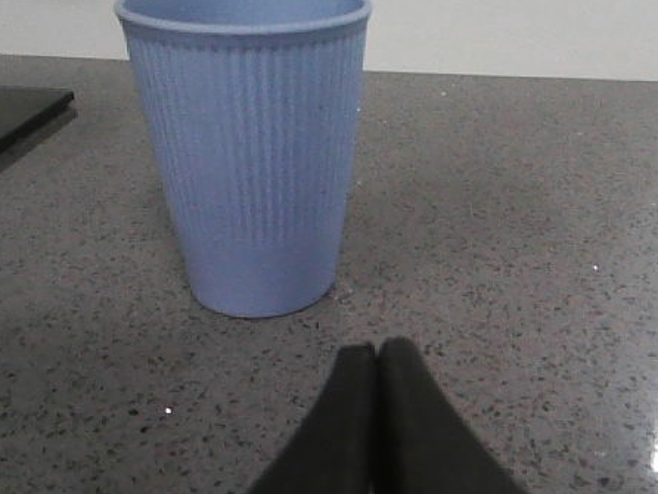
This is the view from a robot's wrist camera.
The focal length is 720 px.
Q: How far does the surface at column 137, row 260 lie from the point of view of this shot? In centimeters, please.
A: 30.5
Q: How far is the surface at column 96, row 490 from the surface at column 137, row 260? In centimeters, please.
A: 12.1
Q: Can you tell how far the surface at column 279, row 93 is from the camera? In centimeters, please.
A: 21.5
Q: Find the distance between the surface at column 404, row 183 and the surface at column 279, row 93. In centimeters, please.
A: 16.5
